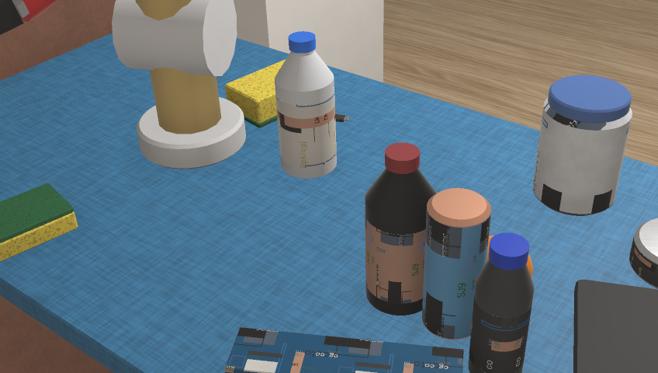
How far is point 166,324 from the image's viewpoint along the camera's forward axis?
0.746m

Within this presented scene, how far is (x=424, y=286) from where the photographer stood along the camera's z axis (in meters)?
0.707

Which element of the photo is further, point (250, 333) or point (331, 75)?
point (331, 75)

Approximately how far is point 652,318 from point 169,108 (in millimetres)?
576

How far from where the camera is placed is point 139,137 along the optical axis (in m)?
0.981

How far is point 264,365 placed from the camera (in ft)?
2.125

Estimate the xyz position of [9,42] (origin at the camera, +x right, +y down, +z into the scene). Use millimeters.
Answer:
(-473, -213, 1180)

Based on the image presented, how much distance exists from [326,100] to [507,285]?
1.182 ft

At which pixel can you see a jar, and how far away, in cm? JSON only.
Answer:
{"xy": [582, 144], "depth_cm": 80.8}

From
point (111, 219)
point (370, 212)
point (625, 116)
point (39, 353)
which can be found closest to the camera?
point (370, 212)

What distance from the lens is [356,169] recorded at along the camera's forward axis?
95.4 cm

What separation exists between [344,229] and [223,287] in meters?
0.150

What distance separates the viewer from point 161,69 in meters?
0.925

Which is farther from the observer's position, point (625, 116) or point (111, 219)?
point (111, 219)

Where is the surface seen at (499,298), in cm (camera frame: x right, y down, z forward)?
(13.2, 8.6, 61.6)

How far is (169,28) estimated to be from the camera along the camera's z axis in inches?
34.70

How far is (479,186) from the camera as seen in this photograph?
91.6 centimetres

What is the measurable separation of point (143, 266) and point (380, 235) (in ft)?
0.874
